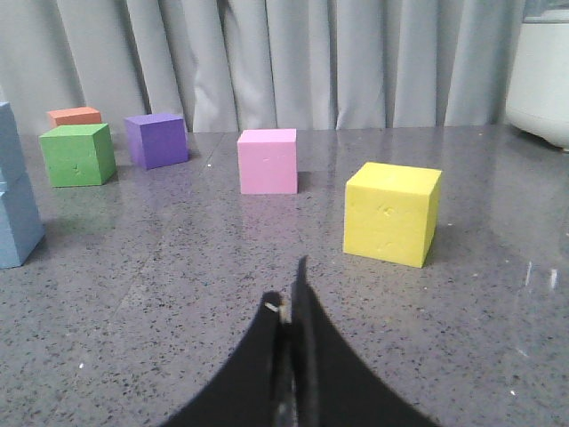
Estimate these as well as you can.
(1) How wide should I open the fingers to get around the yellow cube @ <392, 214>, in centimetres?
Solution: 7.1 cm
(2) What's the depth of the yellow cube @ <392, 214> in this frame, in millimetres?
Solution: 324 mm
